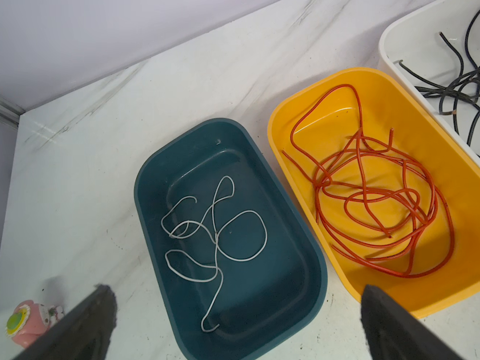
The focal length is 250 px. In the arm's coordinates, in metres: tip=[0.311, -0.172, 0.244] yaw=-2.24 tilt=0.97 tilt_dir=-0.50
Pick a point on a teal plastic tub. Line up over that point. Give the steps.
Teal plastic tub: pixel (270, 300)
Where the gripper would land: (282, 299)
Error right in the picture: about -0.015 m
Error up in the picture: about 0.000 m
Picture right, in the arm's axes = (cos(yaw), sin(yaw)) = (cos(-2.24), sin(-2.24)) = (-0.620, -0.784)
Picture up, in the arm's axes = (-sin(yaw), cos(yaw)) = (0.784, -0.620)
Move = error right * picture right + error up * picture up = -0.015 * (-0.620, -0.784) + 0.000 * (0.784, -0.620) = (0.009, 0.012) m
Target = tip + move = (0.311, -0.172) + (0.009, 0.012) = (0.320, -0.160) m
Distance to move = sqrt(0.009^2 + 0.012^2) = 0.015 m
Lined up before the move (within 0.02 m)? 0.015 < 0.02, so yes
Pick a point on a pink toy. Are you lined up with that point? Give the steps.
Pink toy: pixel (32, 318)
Where the gripper would land: (282, 299)
Error right in the picture: about -0.301 m
Error up in the picture: about -0.018 m
Picture right, in the arm's axes = (cos(yaw), sin(yaw)) = (cos(-2.24), sin(-2.24)) = (-0.620, -0.784)
Picture up, in the arm's axes = (-sin(yaw), cos(yaw)) = (0.784, -0.620)
Move = error right * picture right + error up * picture up = -0.301 * (-0.620, -0.784) + (-0.018) * (0.784, -0.620) = (0.173, 0.247) m
Target = tip + move = (0.311, -0.172) + (0.173, 0.247) = (0.484, 0.075) m
Distance to move = sqrt(0.173^2 + 0.247^2) = 0.302 m
Lined up (within 0.02 m)? 0.302 >= 0.02, so no
